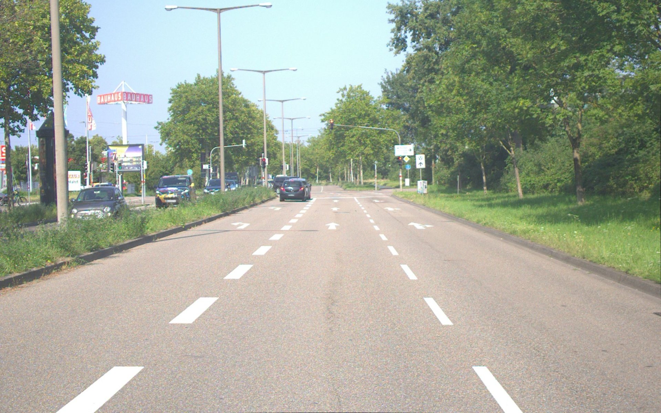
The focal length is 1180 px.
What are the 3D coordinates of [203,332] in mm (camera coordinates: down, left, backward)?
(1346, 1292, -12268)

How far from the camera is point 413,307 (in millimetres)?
15000

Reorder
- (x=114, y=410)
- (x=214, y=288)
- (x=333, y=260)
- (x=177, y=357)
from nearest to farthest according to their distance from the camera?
(x=114, y=410), (x=177, y=357), (x=214, y=288), (x=333, y=260)

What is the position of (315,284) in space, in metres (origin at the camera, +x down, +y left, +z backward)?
(1.25, 0.20, -18.17)

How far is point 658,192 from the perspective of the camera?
43.6m

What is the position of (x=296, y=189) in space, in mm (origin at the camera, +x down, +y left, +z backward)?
(-813, 2096, -78070)

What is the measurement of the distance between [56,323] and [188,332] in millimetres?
1723

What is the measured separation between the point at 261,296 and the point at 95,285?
9.63ft

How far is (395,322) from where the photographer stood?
13274mm

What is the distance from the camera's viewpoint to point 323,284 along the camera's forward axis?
18177mm

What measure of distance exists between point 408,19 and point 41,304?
217 ft

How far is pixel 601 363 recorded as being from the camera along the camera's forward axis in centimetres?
1038

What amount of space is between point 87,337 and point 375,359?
3.12 metres

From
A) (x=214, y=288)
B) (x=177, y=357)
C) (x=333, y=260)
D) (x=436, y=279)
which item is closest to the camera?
(x=177, y=357)

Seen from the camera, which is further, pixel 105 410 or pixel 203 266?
pixel 203 266

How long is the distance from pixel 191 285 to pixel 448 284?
3957 millimetres

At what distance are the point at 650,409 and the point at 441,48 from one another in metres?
69.3

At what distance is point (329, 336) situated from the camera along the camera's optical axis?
40.2 feet

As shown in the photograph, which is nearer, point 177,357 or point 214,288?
point 177,357

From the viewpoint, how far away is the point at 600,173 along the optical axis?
5174cm

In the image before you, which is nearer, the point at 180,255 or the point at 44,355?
the point at 44,355

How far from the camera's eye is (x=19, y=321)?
43.4 ft

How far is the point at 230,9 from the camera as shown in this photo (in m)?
58.4
